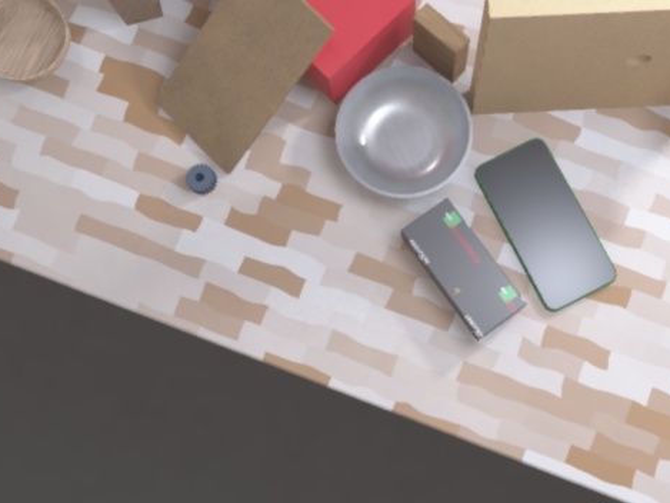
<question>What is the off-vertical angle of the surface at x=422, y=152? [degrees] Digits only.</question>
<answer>90</answer>
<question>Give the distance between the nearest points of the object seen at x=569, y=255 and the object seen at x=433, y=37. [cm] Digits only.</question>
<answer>8</answer>
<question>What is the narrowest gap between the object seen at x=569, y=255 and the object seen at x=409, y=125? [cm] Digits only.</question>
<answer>2</answer>
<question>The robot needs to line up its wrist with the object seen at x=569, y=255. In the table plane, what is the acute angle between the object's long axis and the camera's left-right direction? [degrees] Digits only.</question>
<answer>64</answer>
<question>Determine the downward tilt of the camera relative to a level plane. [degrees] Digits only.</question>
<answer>79</answer>
